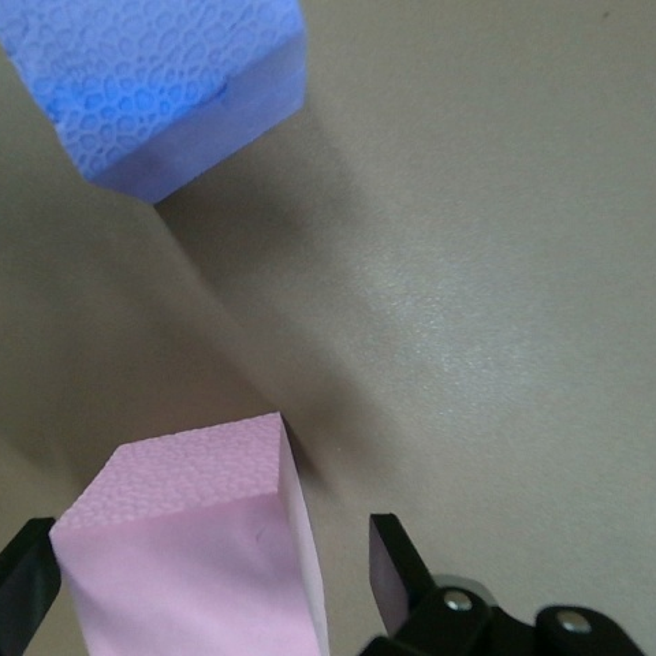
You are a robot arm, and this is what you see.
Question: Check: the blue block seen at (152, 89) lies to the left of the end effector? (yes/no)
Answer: Yes.

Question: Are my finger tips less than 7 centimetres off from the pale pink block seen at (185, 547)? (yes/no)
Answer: Yes.

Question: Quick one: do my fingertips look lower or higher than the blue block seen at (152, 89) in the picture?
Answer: Lower.

